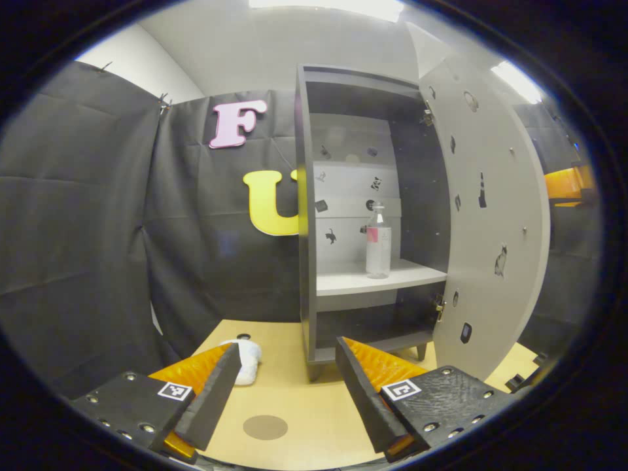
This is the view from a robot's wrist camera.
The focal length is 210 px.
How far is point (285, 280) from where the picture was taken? Its depth is about 884 millimeters.
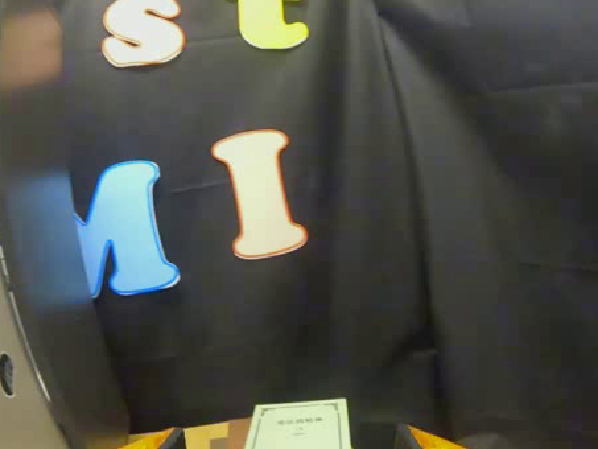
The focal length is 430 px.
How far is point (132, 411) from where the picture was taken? Its depth is about 844 millimeters.
